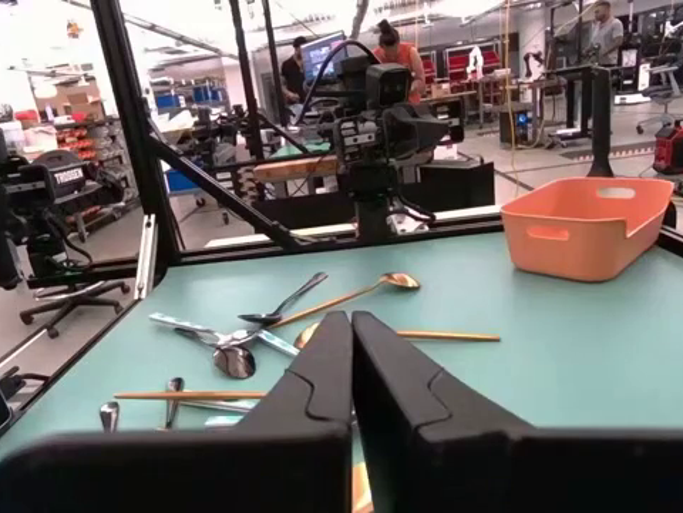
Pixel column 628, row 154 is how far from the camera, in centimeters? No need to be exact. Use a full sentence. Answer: Pixel column 628, row 154 sits 413 cm from the camera.
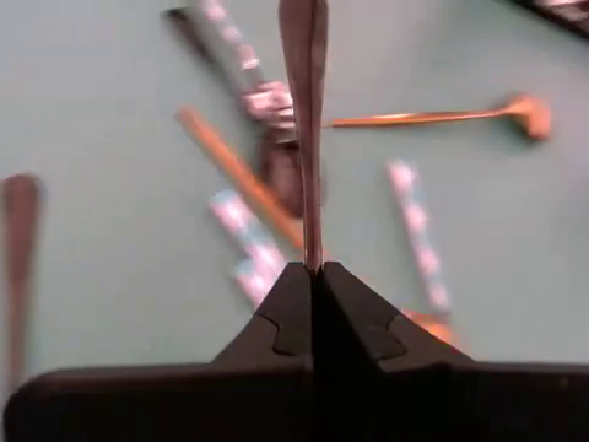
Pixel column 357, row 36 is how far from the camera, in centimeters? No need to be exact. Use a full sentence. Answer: Pixel column 357, row 36 sits 32 cm from the camera.
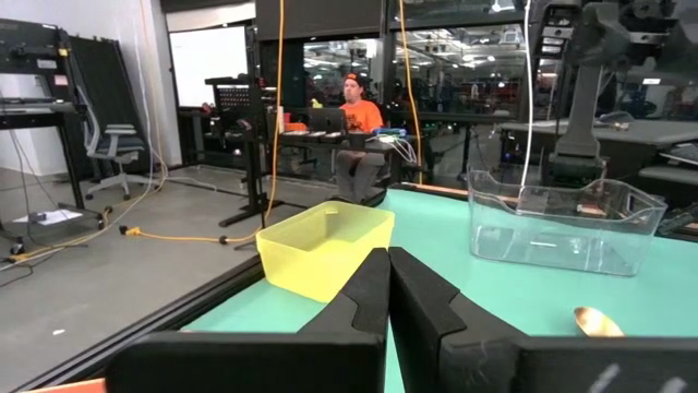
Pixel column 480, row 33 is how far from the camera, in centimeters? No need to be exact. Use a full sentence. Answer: Pixel column 480, row 33 sits 332 cm from the camera.
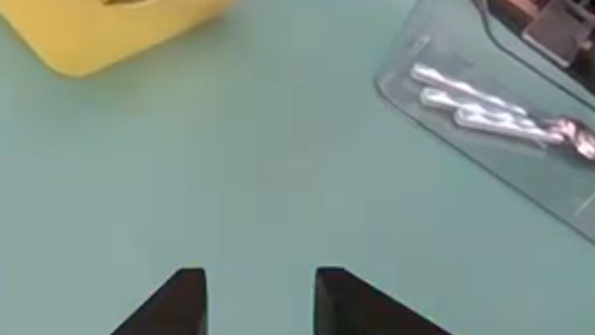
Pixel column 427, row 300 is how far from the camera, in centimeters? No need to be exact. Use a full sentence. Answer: Pixel column 427, row 300 sits 40 cm from the camera.
